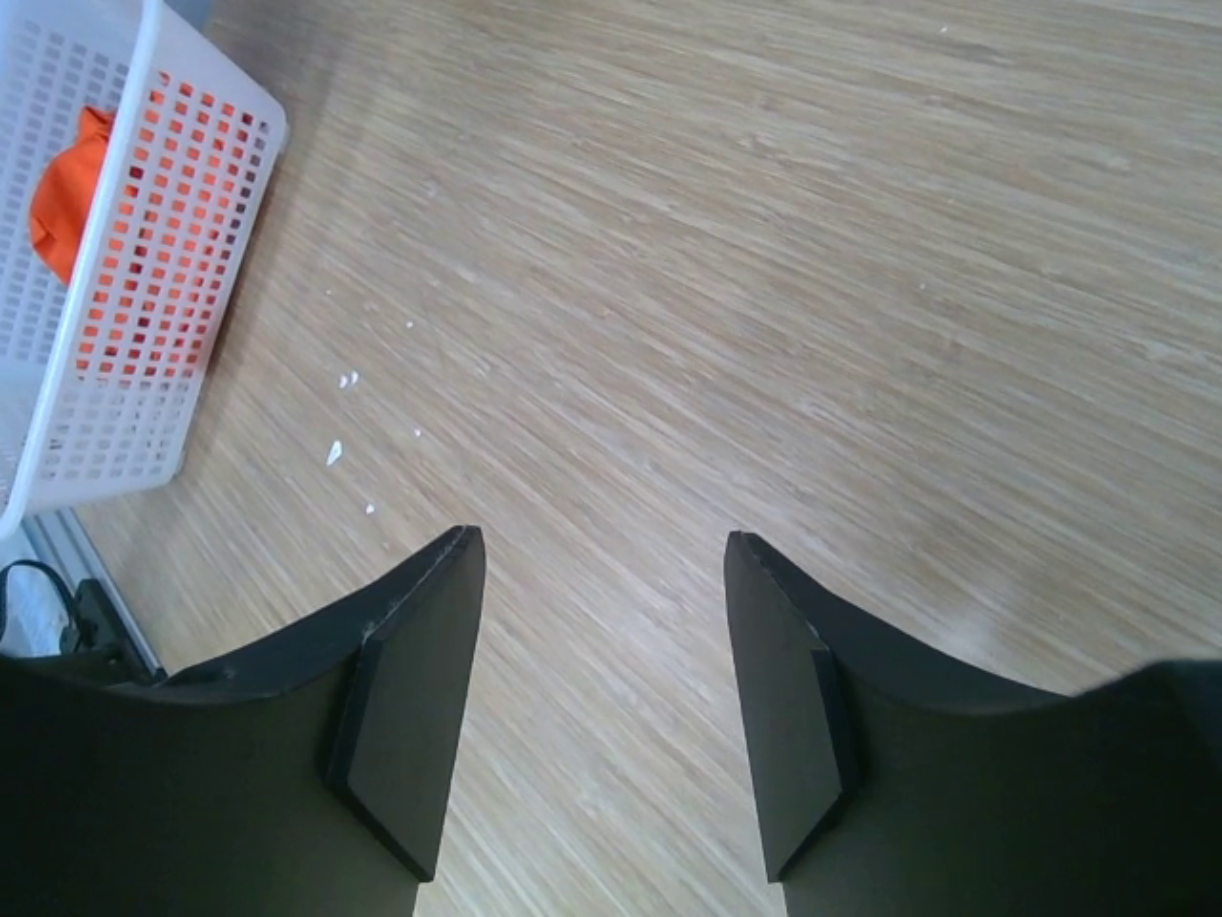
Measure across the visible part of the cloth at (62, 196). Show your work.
Actual size ≈ 12.0 cm
Edge pixels: (45, 261), (88, 107)
Apparent size = √((88 − 45)² + (261 − 107)²) = 160 px
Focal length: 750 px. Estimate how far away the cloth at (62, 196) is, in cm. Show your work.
Distance from the camera = focal length × actual size / apparent size = 750 × 12.0 / 160 = 56.2 cm
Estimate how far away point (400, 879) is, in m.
0.095
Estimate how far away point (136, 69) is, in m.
0.388
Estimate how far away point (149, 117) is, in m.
0.403
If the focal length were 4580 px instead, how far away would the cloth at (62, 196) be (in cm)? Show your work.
Distance from the camera = focal length × actual size / apparent size = 4580 × 12.0 / 160 = 343.5 cm
